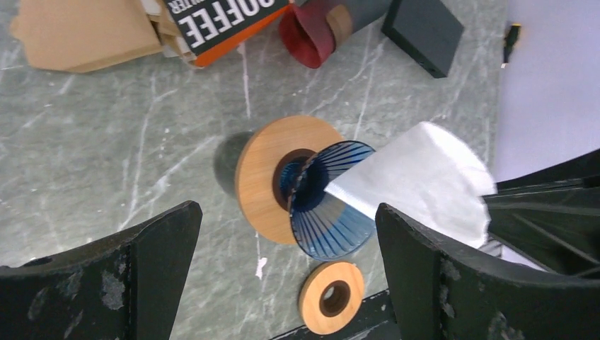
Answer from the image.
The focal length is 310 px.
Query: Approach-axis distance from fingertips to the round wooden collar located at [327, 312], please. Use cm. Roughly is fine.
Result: About 5 cm
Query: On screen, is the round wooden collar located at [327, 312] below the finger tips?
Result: Yes
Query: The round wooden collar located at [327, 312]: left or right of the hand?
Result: Right
